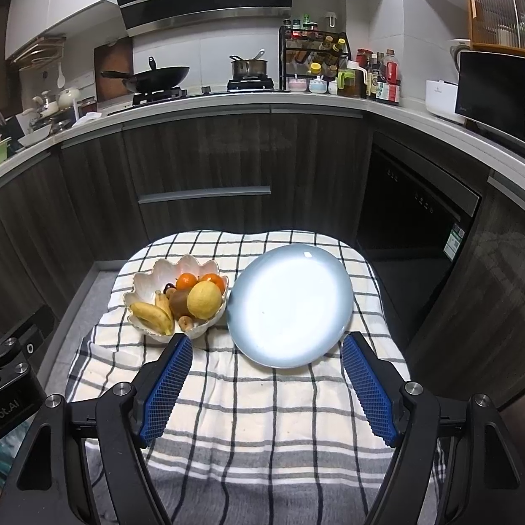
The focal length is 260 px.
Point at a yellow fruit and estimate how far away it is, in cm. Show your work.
Position in the image: (205, 299)
Edge pixels: (193, 315), (215, 285)
Size in the image = √((215 - 193)² + (315 - 285)²) = 37 px
Real size ≈ 6.0 cm
Distance = focal length × real size / size in the image = 260 × 6.0 / 37 = 42.2 cm
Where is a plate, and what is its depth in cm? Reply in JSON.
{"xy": [292, 301], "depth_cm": 49.6}
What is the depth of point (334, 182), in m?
1.030
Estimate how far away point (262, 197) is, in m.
1.068
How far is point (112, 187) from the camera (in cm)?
96.8
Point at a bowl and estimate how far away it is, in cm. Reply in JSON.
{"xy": [165, 272], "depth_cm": 50.5}
